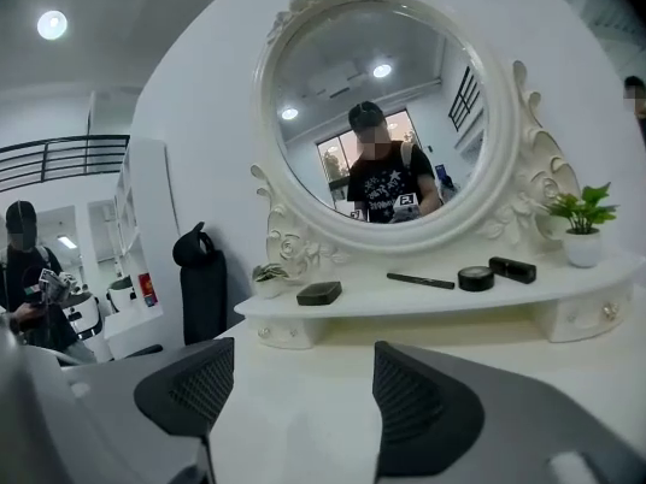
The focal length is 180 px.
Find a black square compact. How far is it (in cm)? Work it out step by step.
Location: (321, 293)
Endpoints: (296, 296), (341, 292)
Size in the image = sqrt((341 - 296)**2 + (296 - 292)**2) = 45 px
Real size ~ 7.7 cm
Distance = focal length * real size / size in the image = 180 * 7.7 / 45 = 30.8 cm
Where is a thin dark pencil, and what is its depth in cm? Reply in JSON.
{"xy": [420, 281], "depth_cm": 25.6}
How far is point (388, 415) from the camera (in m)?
0.064
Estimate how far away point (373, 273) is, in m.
0.341
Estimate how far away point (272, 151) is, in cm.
39.0
